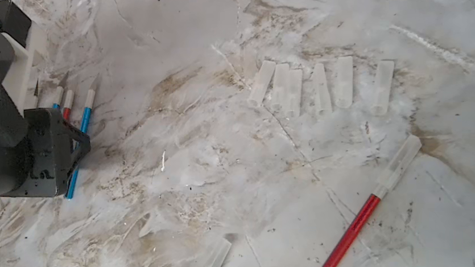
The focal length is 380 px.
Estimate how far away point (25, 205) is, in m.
0.416
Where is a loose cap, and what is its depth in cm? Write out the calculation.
Pixel: (344, 80)
Edge pixels: (343, 57), (343, 108)
Apparent size = 108 − 57 = 51 px
Real size ≈ 4.1 cm
Depth = focal length × real size ÷ apparent size = 380 × 4.1 ÷ 51 = 30.5 cm
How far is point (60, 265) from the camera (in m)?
0.373
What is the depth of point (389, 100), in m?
0.293
